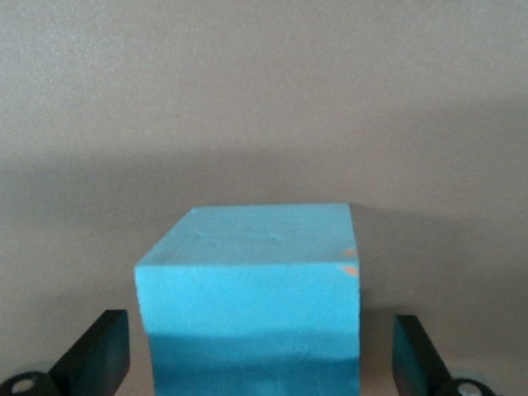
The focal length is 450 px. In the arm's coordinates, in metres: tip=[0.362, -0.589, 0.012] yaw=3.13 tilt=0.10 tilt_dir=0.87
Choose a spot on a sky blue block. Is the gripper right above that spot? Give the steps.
Sky blue block: at (252, 336)
Where the gripper would land: (262, 336)
Gap right in the picture ≈ 0.003 m
Gap up in the picture ≈ 0.023 m
Picture right, in the arm's axes = (cos(yaw), sin(yaw)) = (cos(3.13), sin(3.13)) = (-1.000, 0.012)
Picture up, in the arm's axes = (-sin(yaw), cos(yaw)) = (-0.012, -1.000)
Move = gap right * picture right + gap up * picture up = 0.003 * (-1.000, 0.012) + 0.023 * (-0.012, -1.000) = (-0.003, -0.023) m
Target = tip + move = (0.362, -0.589) + (-0.003, -0.023) = (0.359, -0.612) m
Distance to move = sqrt((-0.003)^2 + (-0.023)^2) = 0.023 m
Lined up (within 0.02 m)? 0.023 >= 0.02, so no
